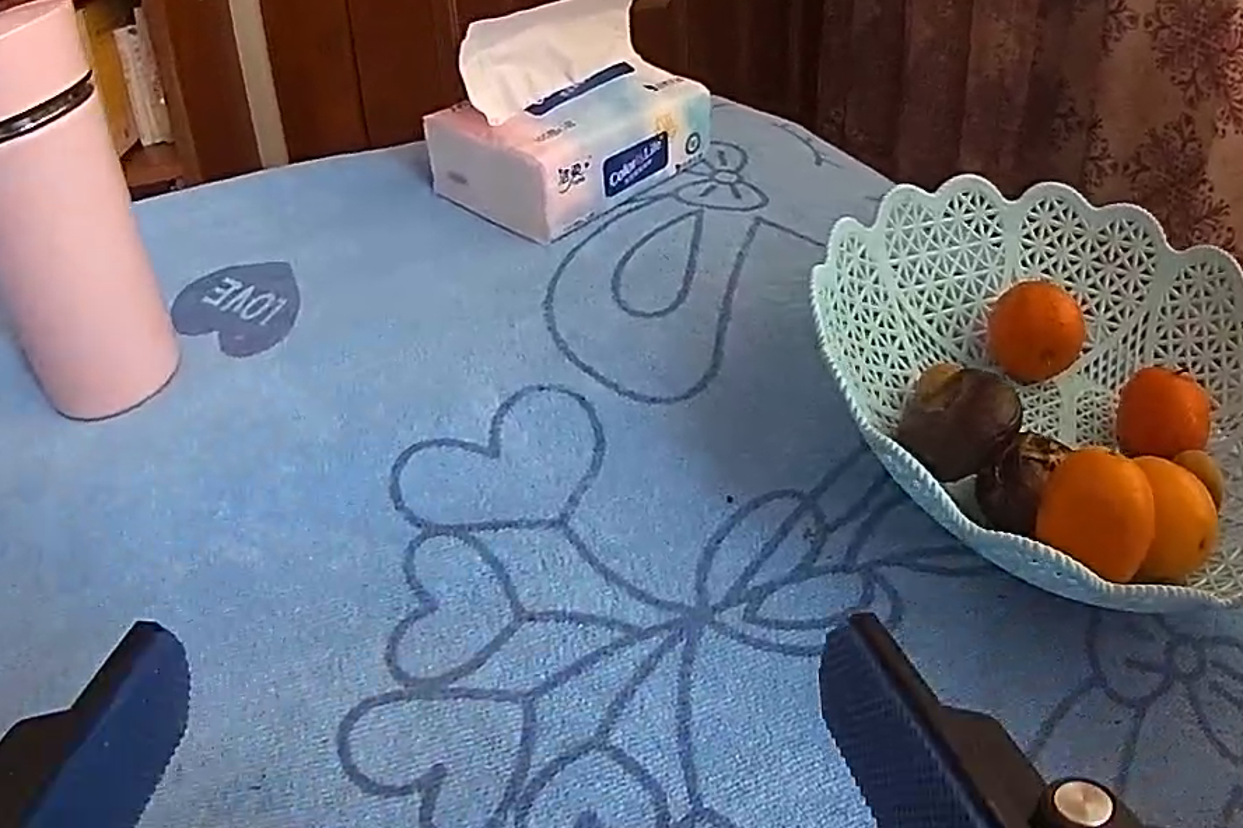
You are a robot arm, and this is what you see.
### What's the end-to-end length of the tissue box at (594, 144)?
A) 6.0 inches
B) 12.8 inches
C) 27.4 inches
A)

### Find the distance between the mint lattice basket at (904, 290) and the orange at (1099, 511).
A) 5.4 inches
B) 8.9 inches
A)

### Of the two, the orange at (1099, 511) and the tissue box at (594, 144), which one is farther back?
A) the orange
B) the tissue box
B)

